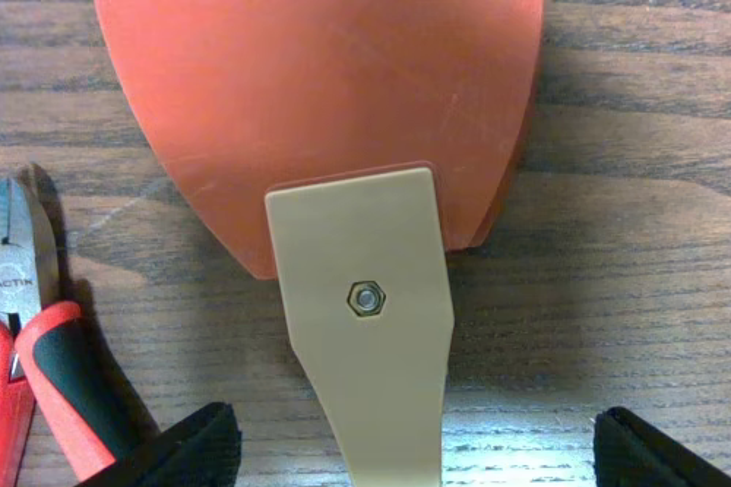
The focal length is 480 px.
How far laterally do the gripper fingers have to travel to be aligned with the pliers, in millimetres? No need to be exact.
82 left
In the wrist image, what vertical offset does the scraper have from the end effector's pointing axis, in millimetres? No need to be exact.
58 up
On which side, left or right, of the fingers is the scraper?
left
